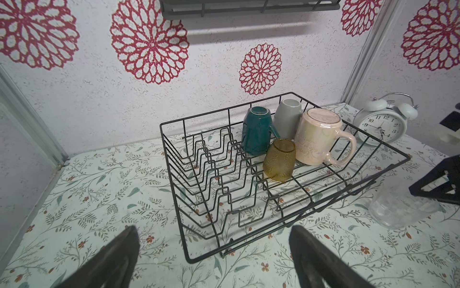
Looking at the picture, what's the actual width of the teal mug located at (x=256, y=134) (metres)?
Just about 0.092 m.

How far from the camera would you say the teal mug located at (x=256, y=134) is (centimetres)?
I'd estimate 42.0 cm.

